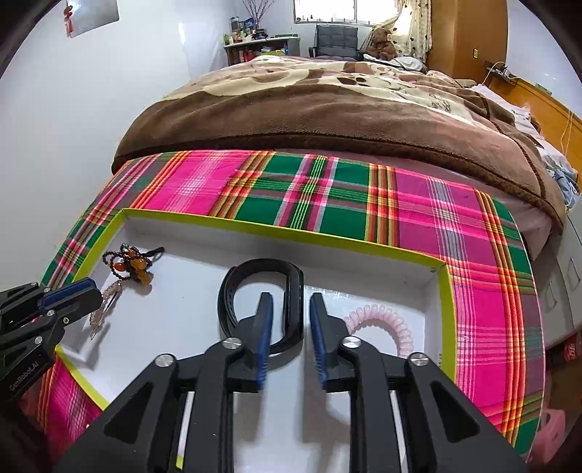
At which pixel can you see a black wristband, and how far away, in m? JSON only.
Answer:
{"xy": [294, 303], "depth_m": 0.126}

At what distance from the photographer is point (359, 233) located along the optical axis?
176 mm

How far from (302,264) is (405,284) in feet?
0.244

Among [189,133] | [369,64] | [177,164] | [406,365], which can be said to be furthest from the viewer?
[369,64]

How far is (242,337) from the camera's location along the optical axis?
0.084 meters

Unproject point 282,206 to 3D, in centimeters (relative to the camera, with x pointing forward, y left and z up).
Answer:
(20.2, 0.6, 3.5)

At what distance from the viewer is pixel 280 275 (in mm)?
156

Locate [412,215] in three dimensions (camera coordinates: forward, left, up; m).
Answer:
(0.186, -0.115, 0.027)

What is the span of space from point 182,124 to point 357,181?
56.1 cm

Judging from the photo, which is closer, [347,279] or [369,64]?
[347,279]

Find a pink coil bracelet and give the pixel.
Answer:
(384, 317)

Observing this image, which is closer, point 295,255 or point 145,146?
point 295,255

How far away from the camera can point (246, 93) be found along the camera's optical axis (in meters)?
0.571

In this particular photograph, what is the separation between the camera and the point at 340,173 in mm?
227

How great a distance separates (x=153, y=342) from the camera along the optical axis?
5.08 inches

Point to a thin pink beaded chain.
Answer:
[104, 306]

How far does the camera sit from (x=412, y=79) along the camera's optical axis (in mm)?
778

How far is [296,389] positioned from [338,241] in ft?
0.308

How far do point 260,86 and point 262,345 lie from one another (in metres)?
0.784

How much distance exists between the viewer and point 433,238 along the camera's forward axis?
169 mm
